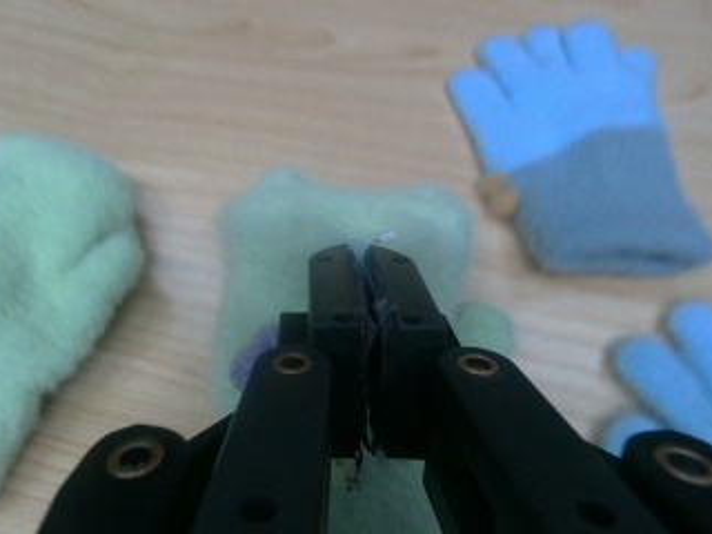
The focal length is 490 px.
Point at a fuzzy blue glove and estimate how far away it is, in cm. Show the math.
Position in the image: (557, 101)
Opposite edges: (481, 189), (664, 128)
Span in the image = sqrt((664 - 481)^2 + (189 - 128)^2) = 193 px
Physical span: about 7.6 cm
Depth = focal length * physical span / span in the image = 490 * 7.6 / 193 = 19.3 cm
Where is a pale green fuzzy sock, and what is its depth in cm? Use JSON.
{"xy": [18, 274], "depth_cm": 14.3}
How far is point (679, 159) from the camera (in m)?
0.19
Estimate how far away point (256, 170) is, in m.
0.19
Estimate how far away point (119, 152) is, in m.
0.20
